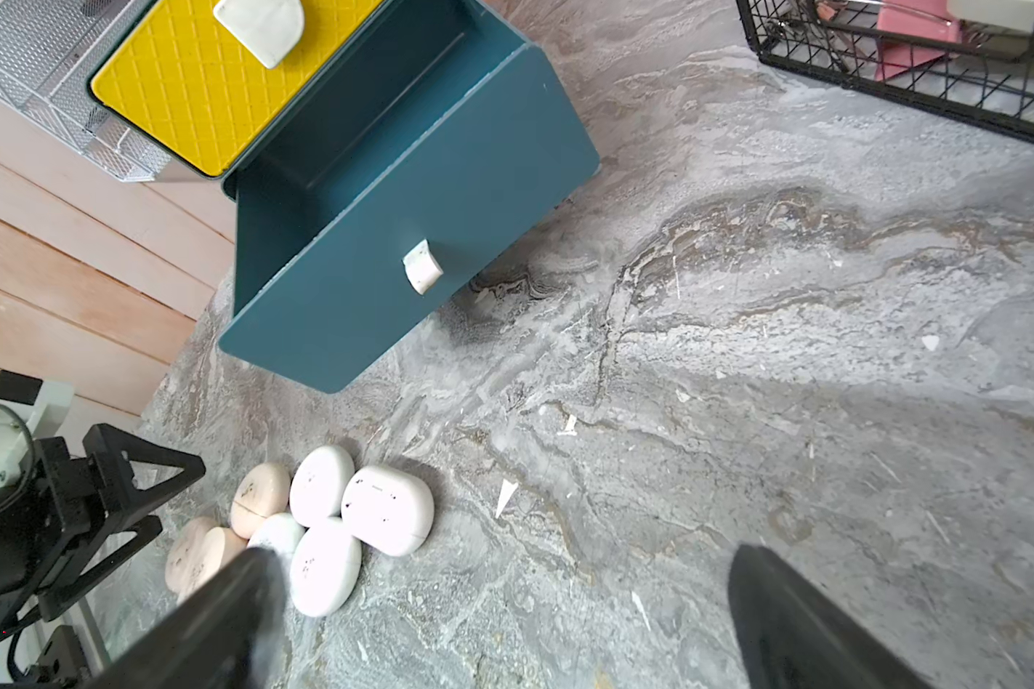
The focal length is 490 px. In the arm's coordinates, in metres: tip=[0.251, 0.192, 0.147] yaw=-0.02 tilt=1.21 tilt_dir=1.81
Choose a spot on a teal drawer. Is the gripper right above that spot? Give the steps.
Teal drawer: pixel (433, 144)
Spot straight below the gripper: (715, 636)
Gap right in the picture ≈ -0.034 m
Gap up in the picture ≈ 0.145 m
Picture right, in the arm's axes = (cos(yaw), sin(yaw)) = (cos(-0.02), sin(-0.02)) = (1.000, -0.020)
Picture up, in the arm's axes = (-sin(yaw), cos(yaw)) = (0.020, 1.000)
Move = gap right × picture right + gap up × picture up = -0.034 × (1.000, -0.020) + 0.145 × (0.020, 1.000) = (-0.031, 0.146) m
Goal = tip + move = (0.251, 0.192) + (-0.031, 0.146) = (0.220, 0.338) m
Distance to move = √((-0.031)² + 0.146²) = 0.149 m
Lined up (within 0.02 m)? 0.149 ≥ 0.02, so no
